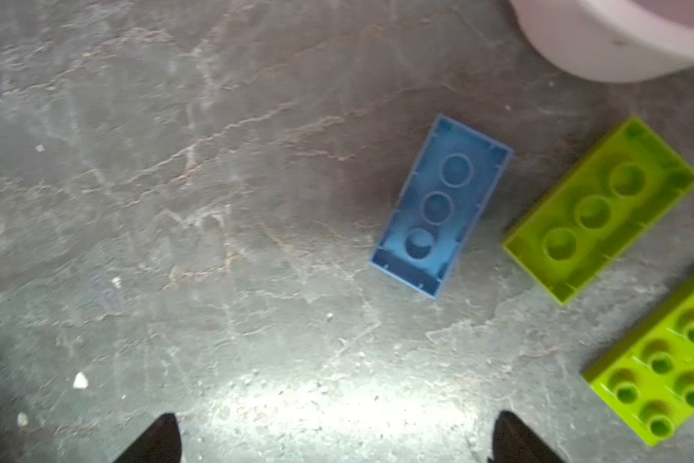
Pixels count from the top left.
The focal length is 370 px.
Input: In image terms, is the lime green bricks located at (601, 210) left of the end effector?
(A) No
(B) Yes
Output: (A) No
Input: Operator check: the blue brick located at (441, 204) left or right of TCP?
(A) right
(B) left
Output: (A) right
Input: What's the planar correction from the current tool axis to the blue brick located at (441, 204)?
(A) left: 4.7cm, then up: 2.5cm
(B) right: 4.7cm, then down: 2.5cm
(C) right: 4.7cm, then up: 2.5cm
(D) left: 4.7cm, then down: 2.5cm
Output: (C) right: 4.7cm, then up: 2.5cm
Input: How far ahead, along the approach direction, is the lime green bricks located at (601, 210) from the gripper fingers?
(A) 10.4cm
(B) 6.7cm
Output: (B) 6.7cm
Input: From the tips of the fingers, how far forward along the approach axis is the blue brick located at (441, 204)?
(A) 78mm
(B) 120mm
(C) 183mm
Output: (A) 78mm
